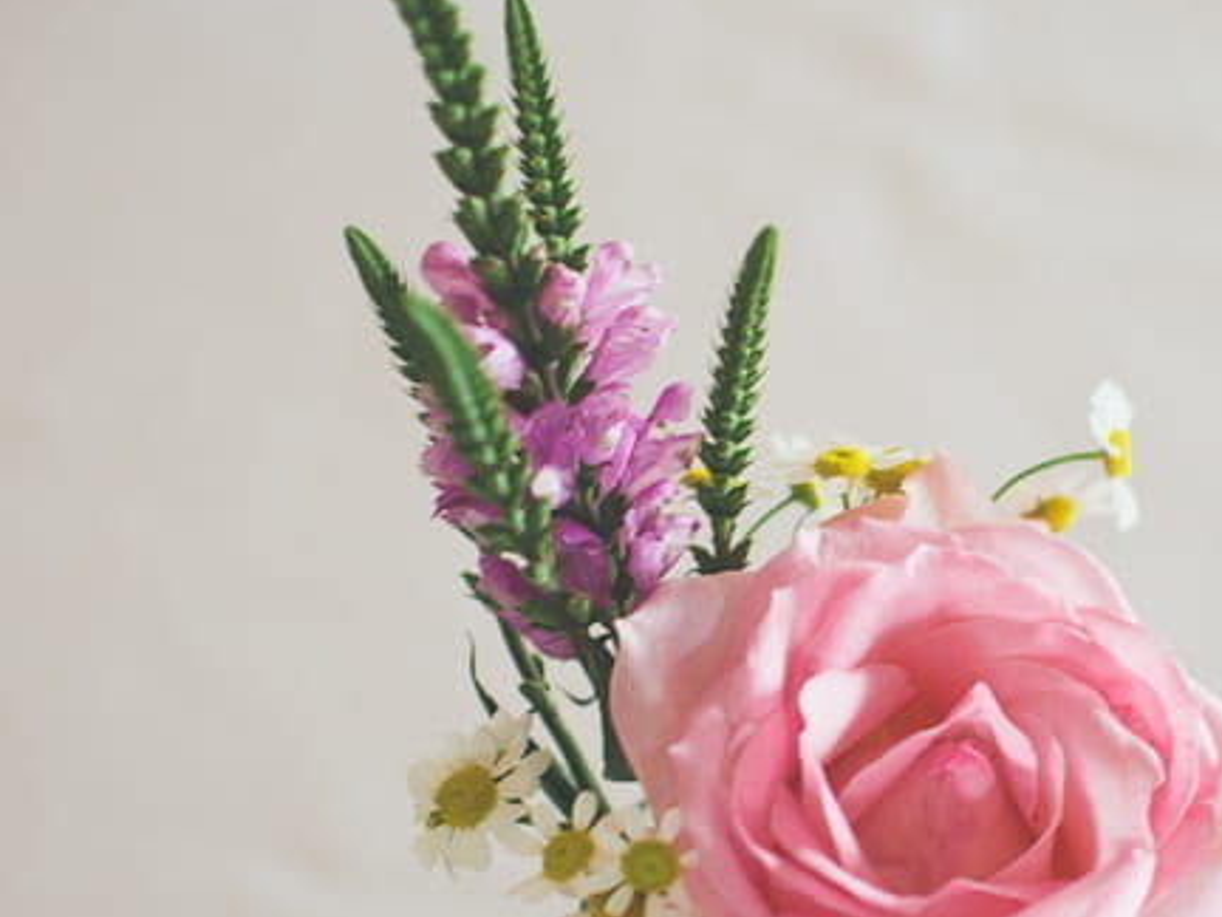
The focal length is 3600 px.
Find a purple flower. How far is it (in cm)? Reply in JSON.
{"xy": [572, 440], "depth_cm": 40.0}
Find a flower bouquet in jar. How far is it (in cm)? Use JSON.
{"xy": [796, 822], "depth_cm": 38.7}
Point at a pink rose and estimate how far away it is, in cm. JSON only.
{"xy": [932, 805], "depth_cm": 39.1}
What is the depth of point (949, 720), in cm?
39.4
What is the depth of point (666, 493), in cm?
41.2
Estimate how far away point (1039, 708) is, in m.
0.39
